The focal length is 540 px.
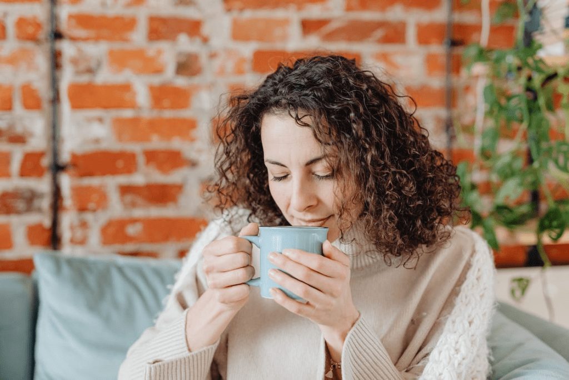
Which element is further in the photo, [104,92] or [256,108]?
[104,92]

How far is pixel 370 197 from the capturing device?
0.95 m

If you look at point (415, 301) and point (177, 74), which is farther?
point (177, 74)

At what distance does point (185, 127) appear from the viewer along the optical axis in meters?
1.62

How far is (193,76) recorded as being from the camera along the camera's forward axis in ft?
5.30

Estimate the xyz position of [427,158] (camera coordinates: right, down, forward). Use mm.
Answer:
(276, -61, 1033)

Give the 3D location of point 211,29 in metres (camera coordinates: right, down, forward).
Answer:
(-0.22, -0.48, 1.62)

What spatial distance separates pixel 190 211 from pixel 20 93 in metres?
0.59

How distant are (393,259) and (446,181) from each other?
189 millimetres

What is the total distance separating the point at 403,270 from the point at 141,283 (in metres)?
0.66

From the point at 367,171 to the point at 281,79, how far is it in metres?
0.23

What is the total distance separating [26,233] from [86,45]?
571 millimetres

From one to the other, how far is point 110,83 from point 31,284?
0.60 metres

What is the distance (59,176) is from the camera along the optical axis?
1.56 m

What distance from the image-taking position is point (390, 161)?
3.17 ft

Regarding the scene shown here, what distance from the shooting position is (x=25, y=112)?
1531 millimetres

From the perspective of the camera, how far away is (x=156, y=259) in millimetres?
1521

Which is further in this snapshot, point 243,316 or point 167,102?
point 167,102

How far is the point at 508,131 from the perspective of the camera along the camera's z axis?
1.67m

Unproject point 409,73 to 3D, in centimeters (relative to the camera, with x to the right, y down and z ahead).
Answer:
(41, -38, 174)

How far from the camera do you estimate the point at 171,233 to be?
5.35ft
